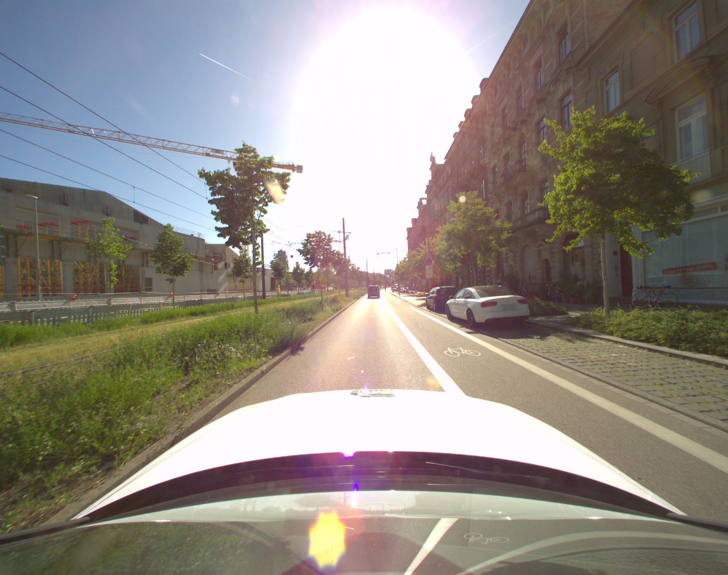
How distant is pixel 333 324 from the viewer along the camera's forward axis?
11390mm

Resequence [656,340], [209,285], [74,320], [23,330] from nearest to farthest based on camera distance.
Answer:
[656,340] → [23,330] → [74,320] → [209,285]

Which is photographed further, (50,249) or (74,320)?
(50,249)

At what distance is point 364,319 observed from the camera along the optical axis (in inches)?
519

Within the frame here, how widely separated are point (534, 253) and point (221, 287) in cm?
5148

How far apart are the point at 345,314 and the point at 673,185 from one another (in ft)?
42.2

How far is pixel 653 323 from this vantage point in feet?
19.5

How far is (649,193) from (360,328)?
868 cm

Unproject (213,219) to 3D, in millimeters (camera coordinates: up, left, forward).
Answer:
(1735, 4129, 7238)

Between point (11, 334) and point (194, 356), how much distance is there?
8.45 m

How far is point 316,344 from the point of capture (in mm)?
7350

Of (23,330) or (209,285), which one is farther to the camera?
(209,285)

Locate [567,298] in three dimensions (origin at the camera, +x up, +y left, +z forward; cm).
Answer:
(-69, -1081, 1481)

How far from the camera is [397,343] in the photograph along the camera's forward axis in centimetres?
735

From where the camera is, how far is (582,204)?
301 inches

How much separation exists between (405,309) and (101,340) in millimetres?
14218

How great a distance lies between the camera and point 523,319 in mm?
9651

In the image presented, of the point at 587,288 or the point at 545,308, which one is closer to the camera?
the point at 545,308

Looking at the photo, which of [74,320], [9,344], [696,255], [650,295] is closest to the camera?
[9,344]

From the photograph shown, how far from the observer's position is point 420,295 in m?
35.0

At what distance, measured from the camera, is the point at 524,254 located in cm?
2085

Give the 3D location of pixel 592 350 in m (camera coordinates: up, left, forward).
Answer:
(-1.35, -4.72, 5.75)

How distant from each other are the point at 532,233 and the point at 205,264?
1943 inches
